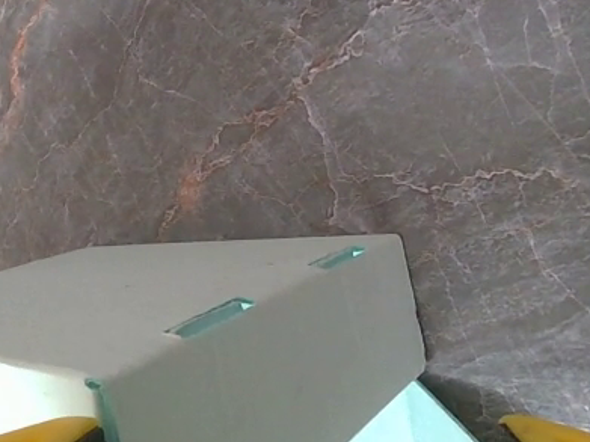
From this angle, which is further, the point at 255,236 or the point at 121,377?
the point at 255,236

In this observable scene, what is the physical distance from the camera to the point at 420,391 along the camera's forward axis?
6.88 inches

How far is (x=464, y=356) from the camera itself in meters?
0.165

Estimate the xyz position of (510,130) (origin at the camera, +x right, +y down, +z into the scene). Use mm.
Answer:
(52, -22, 142)

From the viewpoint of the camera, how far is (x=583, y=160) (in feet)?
0.442

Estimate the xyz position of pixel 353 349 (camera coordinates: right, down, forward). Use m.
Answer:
(0.014, 0.032, 0.145)

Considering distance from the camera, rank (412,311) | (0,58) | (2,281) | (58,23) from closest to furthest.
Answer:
(412,311) < (2,281) < (58,23) < (0,58)

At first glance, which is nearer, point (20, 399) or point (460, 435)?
point (20, 399)

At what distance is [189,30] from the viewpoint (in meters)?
0.195

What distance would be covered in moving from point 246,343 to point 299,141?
0.079 meters

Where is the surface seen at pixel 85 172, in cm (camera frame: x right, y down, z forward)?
(-8.9, -2.0, 24.9)

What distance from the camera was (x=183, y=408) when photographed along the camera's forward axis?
0.104 m

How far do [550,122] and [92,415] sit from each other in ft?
0.377

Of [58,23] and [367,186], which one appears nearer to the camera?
[367,186]

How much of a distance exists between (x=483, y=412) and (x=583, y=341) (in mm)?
37

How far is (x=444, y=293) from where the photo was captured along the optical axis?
163 millimetres

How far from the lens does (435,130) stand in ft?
0.504

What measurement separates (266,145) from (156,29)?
0.060m

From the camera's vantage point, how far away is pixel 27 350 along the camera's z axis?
0.116 metres

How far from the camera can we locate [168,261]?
18.9 cm

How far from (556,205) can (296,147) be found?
77 millimetres

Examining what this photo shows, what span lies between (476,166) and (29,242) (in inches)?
8.93

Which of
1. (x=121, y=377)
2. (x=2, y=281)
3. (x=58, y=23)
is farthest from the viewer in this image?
(x=58, y=23)
